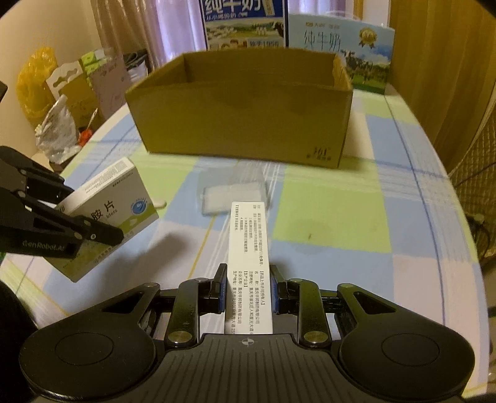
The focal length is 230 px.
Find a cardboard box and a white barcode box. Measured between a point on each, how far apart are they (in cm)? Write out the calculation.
Cardboard box: at (260, 104), depth ~ 27.5 cm
White barcode box: at (248, 304), depth ~ 11.0 cm
Offset across the image ~ 18.7 cm
Depth offset = 27.5 - 11.0 = 16.5 cm
Distance = sqrt(offset across the image**2 + depth offset**2) = sqrt(18.7**2 + 16.5**2) = 24.9 cm
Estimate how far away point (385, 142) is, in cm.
37.1
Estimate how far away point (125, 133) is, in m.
0.461
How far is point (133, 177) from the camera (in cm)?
18.5
